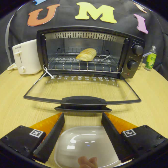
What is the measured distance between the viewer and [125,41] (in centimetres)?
17.2

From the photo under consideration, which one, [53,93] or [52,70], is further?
[52,70]

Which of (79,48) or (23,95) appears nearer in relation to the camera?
(23,95)

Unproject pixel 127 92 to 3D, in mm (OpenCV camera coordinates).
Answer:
(137, 30, 220)

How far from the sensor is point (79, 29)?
0.155m

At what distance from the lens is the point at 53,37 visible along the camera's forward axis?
190 mm

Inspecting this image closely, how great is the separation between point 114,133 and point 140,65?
1.522 ft

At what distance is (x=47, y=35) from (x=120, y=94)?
0.946 feet

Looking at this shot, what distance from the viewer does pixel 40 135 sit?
0.057 m

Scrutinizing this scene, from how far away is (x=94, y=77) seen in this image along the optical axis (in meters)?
0.277

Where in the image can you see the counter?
[7, 104]

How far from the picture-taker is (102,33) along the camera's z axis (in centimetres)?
16.8

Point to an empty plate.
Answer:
(84, 145)

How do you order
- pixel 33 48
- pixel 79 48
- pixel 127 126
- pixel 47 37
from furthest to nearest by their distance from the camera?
pixel 79 48, pixel 33 48, pixel 47 37, pixel 127 126

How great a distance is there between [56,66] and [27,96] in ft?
0.511

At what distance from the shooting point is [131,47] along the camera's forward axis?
17.8 centimetres

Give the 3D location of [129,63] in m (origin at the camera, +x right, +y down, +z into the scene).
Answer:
(0.142, -0.075, 0.213)

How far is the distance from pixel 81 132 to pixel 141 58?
291 mm

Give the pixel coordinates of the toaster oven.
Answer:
(90, 52)

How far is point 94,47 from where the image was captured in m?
0.372
